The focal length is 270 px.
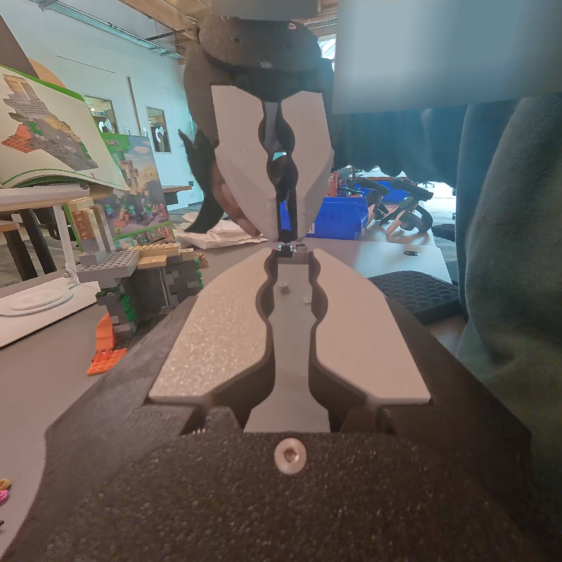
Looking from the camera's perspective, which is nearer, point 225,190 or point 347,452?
point 347,452

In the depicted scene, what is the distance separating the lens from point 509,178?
0.18m

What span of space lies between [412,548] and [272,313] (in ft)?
1.13

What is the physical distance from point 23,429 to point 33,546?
0.27m

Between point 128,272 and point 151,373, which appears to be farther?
point 128,272

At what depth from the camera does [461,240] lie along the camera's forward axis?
0.904 ft

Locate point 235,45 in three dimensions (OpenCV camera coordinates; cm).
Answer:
(-2.6, -13.5, 15.0)

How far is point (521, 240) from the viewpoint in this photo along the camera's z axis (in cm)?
18.1

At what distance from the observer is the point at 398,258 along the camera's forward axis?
1.845 ft

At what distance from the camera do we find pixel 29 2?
348.0cm

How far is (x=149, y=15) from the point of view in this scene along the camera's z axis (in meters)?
4.35

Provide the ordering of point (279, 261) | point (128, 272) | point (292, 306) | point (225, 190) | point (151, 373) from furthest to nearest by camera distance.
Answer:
point (292, 306) > point (128, 272) > point (225, 190) > point (279, 261) > point (151, 373)

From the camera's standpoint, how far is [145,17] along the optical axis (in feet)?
15.32

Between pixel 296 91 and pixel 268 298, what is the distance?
135mm

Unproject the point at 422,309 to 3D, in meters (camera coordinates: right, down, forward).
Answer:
(0.179, 0.035, 0.333)

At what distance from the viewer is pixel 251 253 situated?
2.117 feet

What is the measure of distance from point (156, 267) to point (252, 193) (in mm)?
286

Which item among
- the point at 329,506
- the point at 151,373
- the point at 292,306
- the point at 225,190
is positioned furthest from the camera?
the point at 292,306

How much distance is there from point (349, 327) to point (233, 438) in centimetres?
4.4

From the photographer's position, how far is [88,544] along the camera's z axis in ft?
0.14

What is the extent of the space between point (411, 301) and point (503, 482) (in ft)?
1.09

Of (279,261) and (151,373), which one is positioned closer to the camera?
(151,373)

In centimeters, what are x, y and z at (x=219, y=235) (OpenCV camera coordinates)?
(-15.8, -12.1, 70.1)
